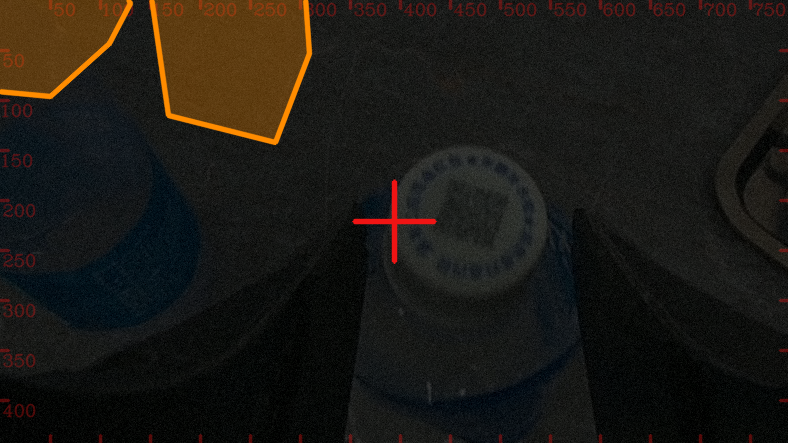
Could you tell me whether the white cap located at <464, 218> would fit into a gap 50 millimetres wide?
Yes.
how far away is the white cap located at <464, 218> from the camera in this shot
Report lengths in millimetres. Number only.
126
